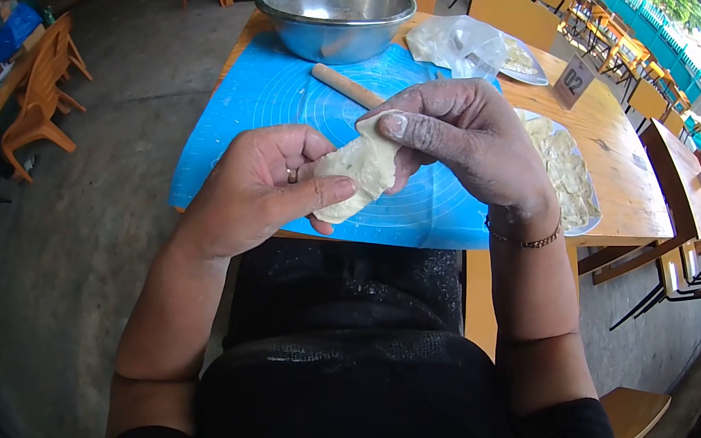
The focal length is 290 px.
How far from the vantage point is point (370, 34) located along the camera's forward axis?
1.314 feet

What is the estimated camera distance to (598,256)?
0.910 metres

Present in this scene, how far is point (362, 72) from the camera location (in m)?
0.440

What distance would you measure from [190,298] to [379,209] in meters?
0.231

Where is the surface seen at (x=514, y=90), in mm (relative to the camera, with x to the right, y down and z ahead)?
(348, -266, 493)

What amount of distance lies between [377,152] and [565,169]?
1.427 feet

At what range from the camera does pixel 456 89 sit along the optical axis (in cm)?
15.4

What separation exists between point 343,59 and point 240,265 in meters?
0.404

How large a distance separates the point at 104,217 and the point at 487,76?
1604 mm

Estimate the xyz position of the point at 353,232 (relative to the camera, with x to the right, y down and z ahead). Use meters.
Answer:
(0.004, 0.016, 0.335)

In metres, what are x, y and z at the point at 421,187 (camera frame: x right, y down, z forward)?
(0.090, -0.039, 0.360)

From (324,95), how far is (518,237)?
0.337 m

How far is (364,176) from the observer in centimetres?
18.8

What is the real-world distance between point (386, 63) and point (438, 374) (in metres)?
0.473

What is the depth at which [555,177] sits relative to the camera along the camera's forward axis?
0.394 m

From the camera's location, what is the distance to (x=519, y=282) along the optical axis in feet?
0.718

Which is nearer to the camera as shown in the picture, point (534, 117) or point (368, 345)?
point (368, 345)

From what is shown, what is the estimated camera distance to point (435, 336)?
261 mm

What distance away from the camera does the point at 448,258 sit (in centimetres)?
53.0

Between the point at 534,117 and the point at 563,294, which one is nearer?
the point at 563,294
